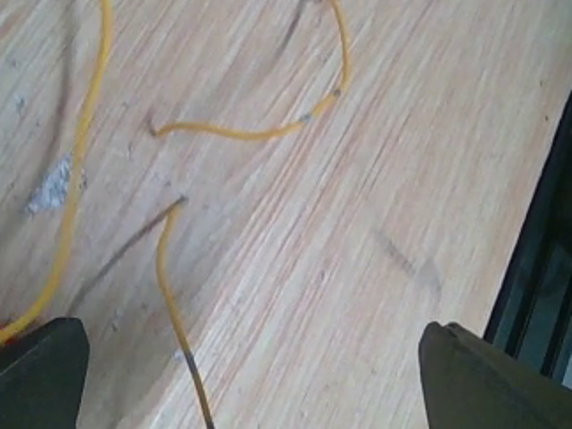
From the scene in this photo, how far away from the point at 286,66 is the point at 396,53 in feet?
0.157

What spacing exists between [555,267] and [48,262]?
8.66 inches

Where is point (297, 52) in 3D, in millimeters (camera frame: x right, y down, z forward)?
(3, -45, 198)

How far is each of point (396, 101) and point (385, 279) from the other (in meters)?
0.057

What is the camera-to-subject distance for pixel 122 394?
0.159m

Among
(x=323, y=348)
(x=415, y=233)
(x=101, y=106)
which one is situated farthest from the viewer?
(x=415, y=233)

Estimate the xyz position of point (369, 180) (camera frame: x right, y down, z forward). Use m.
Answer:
(0.026, -0.010, 0.218)

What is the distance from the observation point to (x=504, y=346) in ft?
0.877

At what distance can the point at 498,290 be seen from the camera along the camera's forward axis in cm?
27.1

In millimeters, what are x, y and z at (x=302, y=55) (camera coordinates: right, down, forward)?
(4, -45, 199)

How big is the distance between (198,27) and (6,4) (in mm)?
49

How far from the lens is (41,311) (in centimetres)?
14.6

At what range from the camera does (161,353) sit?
0.167 metres

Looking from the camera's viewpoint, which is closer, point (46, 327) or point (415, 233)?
point (46, 327)

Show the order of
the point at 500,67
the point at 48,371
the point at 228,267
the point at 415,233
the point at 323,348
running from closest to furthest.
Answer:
the point at 48,371 → the point at 228,267 → the point at 323,348 → the point at 415,233 → the point at 500,67

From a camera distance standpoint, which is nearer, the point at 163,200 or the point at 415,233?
the point at 163,200

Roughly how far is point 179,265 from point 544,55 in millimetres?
193

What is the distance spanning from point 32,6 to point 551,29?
8.67 inches

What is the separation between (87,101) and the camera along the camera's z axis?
0.154 metres

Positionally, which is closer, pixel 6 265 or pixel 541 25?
pixel 6 265

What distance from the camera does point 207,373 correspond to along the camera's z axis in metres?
0.176

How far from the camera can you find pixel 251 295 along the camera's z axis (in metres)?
0.186

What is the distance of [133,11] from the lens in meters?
0.163
